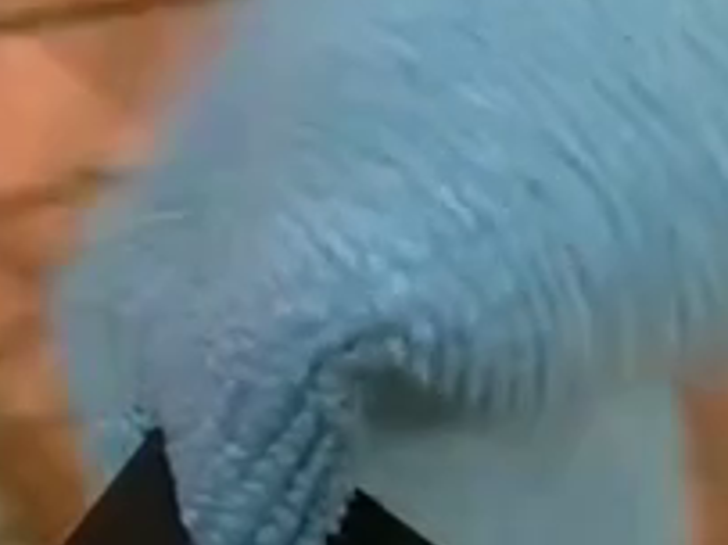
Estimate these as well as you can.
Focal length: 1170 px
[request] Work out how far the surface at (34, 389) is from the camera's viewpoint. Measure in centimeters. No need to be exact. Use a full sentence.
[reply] From the lens, the surface at (34, 389) is about 29 centimeters away.
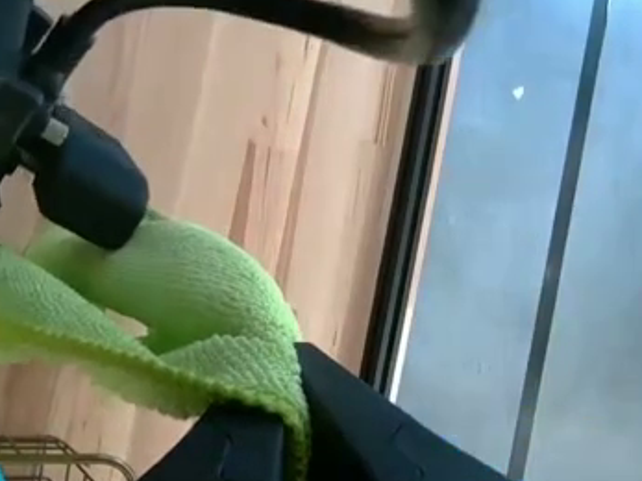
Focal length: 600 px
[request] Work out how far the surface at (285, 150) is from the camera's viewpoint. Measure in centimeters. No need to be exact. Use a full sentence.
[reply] From the lens, the surface at (285, 150) is about 47 centimeters away.
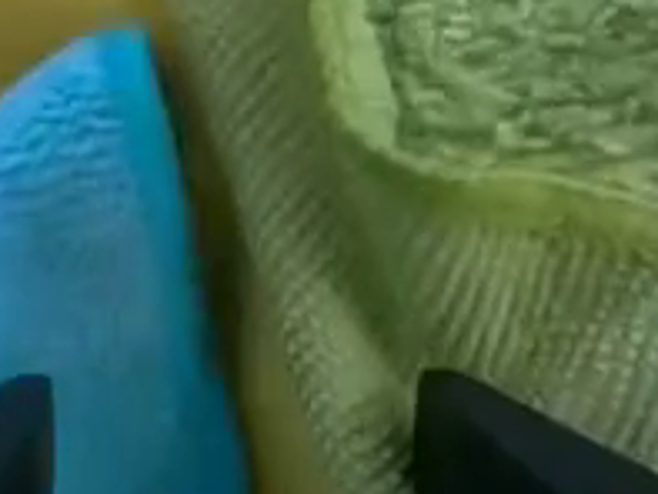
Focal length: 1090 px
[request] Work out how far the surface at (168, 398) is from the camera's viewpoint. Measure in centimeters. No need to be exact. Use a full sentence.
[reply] From the lens, the surface at (168, 398) is about 12 centimeters away.
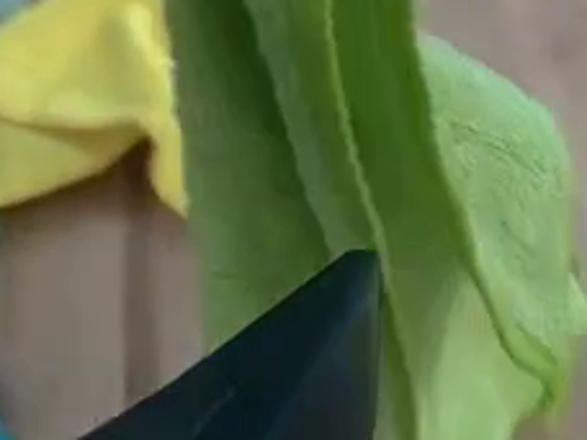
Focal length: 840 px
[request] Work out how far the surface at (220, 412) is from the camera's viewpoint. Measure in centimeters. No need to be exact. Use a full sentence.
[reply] From the lens, the surface at (220, 412) is about 7 centimeters away.
